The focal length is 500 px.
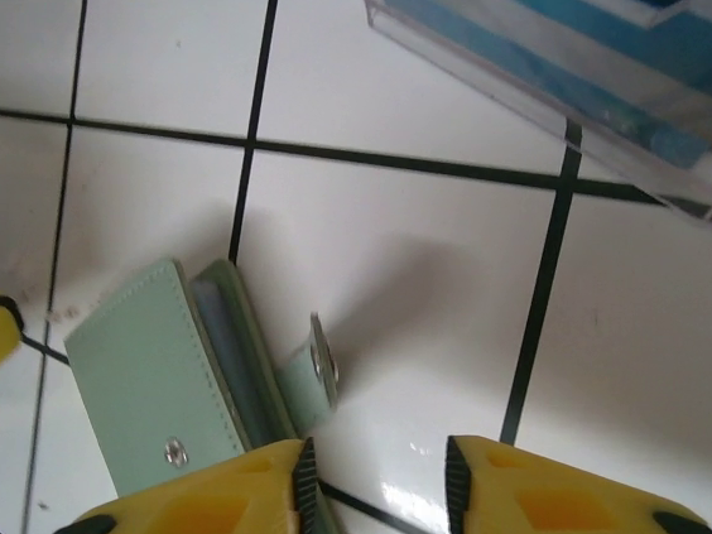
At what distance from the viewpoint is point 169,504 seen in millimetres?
67

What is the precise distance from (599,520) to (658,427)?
0.059m

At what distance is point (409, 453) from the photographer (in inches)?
5.42

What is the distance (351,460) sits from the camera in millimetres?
147

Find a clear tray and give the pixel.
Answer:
(534,105)

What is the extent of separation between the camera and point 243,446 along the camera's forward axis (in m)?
0.132

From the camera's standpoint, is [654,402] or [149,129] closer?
[654,402]

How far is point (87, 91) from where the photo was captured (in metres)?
0.208

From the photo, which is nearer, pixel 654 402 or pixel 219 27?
pixel 654 402

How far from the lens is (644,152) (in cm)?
10.2

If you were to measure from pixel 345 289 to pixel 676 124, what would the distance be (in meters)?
0.091

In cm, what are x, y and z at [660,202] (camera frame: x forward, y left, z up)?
(10.9, -6.8, 1.4)

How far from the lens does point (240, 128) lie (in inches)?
6.60

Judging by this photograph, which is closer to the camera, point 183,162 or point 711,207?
point 711,207

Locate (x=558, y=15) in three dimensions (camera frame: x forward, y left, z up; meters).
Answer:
(0.093, -0.038, 0.047)

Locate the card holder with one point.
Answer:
(143, 351)

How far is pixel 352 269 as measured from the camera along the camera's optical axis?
147mm

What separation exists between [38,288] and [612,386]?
232mm

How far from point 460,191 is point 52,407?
0.202m
